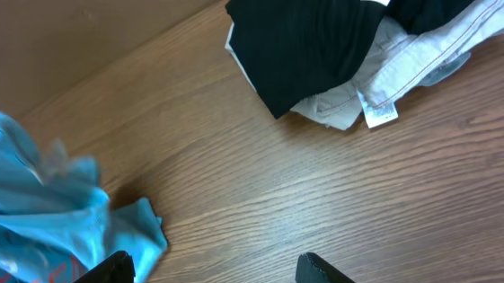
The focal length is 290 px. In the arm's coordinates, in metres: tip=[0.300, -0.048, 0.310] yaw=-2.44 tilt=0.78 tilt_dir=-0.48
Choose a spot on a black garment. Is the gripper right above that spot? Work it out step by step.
Black garment: at (301, 39)
Spot straight below the gripper: (298, 250)
Offset right in the image ≈ 0.029 m
Offset up in the image ≈ 0.220 m
Image right, in the arm's axes = (cos(yaw), sin(yaw)) = (cos(-2.44), sin(-2.44)) = (-0.764, -0.645)
Image up, in the arm's axes = (-sin(yaw), cos(yaw)) = (0.645, -0.764)
Move = offset right × image right + offset up × image up = 0.029 × (-0.764, -0.645) + 0.220 × (0.645, -0.764) = (0.120, -0.187) m
New position = tip + move = (0.300, -0.048) + (0.120, -0.187) = (0.420, -0.235) m
Distance to move = √(0.120² + (-0.187)²) = 0.222 m
Lined up (within 0.02 m)? 0.222 ≥ 0.02, so no
